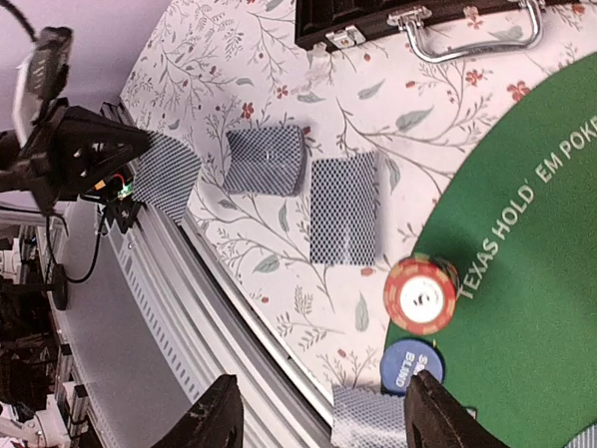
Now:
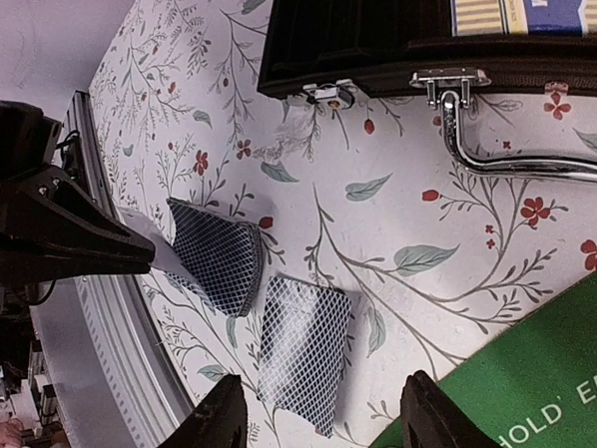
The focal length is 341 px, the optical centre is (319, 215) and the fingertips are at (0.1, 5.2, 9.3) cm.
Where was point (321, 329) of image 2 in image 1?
[355, 185]
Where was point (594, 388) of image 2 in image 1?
[548, 170]
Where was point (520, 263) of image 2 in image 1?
[472, 106]
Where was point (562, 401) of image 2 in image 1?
[530, 184]
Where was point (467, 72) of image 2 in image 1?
[417, 8]
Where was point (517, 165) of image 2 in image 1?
[456, 53]
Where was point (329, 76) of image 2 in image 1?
[341, 26]
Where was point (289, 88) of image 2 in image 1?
[316, 37]
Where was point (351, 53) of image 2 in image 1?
[352, 10]
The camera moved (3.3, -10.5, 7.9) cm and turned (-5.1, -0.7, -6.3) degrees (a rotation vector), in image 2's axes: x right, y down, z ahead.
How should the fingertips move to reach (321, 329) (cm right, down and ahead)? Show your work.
Same point in image 1: (355, 185)
Lens distortion: small
Without the rotation = (355, 185) rotated by (5.1, 0.7, 6.3) degrees = (364, 159)
Parallax in y = 159 - 329 = -170 px
Pixels from centre = 159 - 215 = -56 px
Depth = (focal length · move down - pixels from centre · move ahead) / parallax = (341 · (-10.5) - (-56) · 7.9) / (-170) = (-3580.5 - (-442.4)) / (-170) = -3138.1 / (-170) = 18.5 cm
Right of the camera ≈ 0.1 cm
Down from the camera ≈ 6.4 cm
Offset = (right, down, depth) - fingertips = (0.1, 6.4, 18.5) - (0.1, 5.2, 9.3) = (0.0, 1.2, 9.2) cm
Between the fingers? no
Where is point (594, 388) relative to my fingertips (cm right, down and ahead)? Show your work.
Same point in image 1: (548, 170)
Lens distortion: too large to triangulate
Depth ≈ 10.2 cm
Right of the camera ≈ 12.1 cm
Down from the camera ≈ 7.6 cm
Offset = (right, down, depth) - fingertips = (12.1, 7.6, 10.2) - (0.1, 5.2, 9.3) = (12.0, 2.4, 0.9) cm
Between the fingers? no
